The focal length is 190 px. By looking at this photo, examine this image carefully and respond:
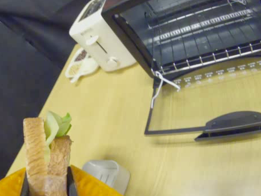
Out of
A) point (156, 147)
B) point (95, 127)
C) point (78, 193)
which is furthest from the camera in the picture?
point (95, 127)

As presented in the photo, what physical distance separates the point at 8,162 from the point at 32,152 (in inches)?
34.75

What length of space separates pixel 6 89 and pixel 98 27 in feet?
2.100

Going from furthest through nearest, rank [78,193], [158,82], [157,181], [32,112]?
[32,112] → [158,82] → [157,181] → [78,193]

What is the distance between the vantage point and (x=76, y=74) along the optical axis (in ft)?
1.808

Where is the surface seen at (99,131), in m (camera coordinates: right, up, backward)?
(-0.060, -0.076, -0.369)

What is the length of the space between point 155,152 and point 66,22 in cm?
68.8

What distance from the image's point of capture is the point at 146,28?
13.92 inches

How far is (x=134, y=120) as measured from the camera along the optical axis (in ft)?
1.128

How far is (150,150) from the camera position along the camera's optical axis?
28.2 centimetres

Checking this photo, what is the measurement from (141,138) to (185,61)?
16.2 centimetres

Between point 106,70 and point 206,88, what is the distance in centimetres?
26.9

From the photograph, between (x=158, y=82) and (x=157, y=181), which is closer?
(x=157, y=181)

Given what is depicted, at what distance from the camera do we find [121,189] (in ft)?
0.770

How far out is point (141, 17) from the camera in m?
0.358

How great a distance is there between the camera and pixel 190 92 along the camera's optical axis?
32.0cm

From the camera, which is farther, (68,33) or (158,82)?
(68,33)

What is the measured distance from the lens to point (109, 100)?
16.61 inches

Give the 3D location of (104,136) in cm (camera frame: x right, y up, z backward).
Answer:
(-4.6, -8.4, -35.0)

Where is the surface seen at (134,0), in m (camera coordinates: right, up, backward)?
(0.019, 0.145, -0.222)

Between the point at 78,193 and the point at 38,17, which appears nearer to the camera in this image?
the point at 78,193

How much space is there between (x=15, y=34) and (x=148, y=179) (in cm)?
89.1

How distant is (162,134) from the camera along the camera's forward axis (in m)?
0.253
